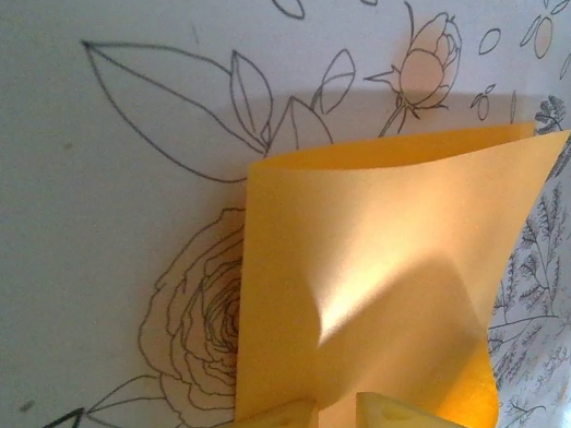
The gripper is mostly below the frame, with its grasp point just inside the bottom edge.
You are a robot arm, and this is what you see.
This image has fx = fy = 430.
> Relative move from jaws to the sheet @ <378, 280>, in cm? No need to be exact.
right by 1 centimeter, up by 3 centimeters and forward by 1 centimeter
